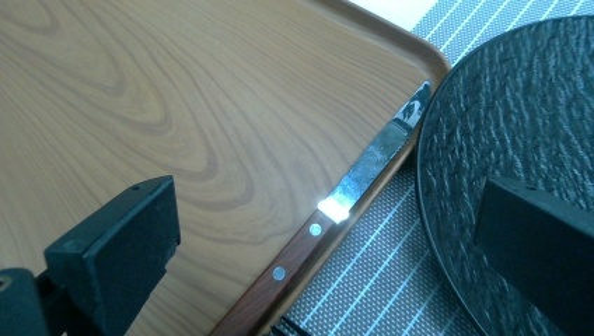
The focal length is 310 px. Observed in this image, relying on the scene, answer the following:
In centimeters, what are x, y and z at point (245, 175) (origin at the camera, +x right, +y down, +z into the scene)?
(-2.9, 0.4, 17.4)

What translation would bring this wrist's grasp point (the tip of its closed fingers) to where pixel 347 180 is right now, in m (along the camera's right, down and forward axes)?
(0.018, -0.001, 0.052)

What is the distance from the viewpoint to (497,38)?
0.559ft

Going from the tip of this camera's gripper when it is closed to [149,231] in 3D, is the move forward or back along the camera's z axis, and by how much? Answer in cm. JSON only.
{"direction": "back", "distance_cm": 3.6}

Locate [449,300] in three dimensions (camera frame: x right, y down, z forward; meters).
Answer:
(0.074, 0.063, 0.145)

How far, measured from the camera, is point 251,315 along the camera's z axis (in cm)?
13.7

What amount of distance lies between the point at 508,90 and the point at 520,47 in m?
0.027

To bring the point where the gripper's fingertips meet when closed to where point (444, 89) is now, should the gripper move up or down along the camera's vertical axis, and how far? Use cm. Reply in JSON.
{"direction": "up", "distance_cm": 5.1}

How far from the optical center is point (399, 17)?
0.696ft

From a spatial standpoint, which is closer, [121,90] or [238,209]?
[238,209]

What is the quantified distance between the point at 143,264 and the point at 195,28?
195 millimetres

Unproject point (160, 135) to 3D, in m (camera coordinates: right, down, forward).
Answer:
(-0.084, -0.021, 0.189)

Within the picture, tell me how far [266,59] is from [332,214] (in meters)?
0.115

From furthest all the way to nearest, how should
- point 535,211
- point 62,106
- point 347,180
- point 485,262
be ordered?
point 62,106 → point 347,180 → point 485,262 → point 535,211

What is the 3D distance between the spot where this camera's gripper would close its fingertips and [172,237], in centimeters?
5.2

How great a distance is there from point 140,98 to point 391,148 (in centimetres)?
16.3

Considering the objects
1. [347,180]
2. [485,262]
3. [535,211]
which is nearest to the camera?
[535,211]

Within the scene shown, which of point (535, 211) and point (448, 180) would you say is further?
point (448, 180)

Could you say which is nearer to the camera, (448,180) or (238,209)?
(448,180)

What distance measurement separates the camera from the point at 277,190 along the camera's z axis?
0.170 meters

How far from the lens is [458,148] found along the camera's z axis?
0.154m

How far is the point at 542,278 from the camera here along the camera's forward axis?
7.2 cm

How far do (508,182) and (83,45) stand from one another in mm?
273

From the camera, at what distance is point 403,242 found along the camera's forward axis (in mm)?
157

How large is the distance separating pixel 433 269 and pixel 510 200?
0.275 feet

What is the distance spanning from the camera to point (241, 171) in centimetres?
17.6

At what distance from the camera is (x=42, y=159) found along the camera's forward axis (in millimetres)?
189
